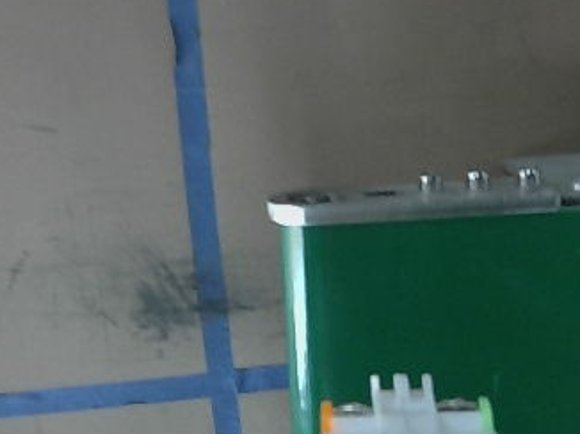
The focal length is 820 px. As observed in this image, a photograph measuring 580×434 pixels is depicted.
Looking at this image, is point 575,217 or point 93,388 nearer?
point 575,217

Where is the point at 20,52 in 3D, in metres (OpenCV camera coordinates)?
(-0.094, -0.057, 0.294)

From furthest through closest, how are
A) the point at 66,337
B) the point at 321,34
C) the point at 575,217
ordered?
1. the point at 66,337
2. the point at 321,34
3. the point at 575,217

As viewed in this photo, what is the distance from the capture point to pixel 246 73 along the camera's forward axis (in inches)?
11.55

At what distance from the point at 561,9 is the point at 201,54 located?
0.128m

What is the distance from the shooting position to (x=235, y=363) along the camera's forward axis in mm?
316

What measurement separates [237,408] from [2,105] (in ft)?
0.462

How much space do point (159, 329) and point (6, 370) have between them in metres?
0.060

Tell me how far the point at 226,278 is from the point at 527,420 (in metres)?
0.122

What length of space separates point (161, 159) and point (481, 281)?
127 mm

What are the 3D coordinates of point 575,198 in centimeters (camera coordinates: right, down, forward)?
(8.1, -0.5, 23.0)

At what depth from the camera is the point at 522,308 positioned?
0.773ft

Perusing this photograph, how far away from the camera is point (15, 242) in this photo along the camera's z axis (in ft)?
1.009

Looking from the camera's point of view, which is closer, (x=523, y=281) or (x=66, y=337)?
(x=523, y=281)

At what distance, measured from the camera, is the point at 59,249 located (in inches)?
12.12

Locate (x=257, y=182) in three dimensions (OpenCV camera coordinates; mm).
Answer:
(-12, -13, 301)

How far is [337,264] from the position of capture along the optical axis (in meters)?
0.233

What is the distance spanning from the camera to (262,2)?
288 mm

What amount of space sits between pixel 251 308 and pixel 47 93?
107mm

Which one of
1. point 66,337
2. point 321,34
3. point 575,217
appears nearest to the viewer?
point 575,217

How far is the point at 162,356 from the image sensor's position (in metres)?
0.316

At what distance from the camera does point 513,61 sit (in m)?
0.290
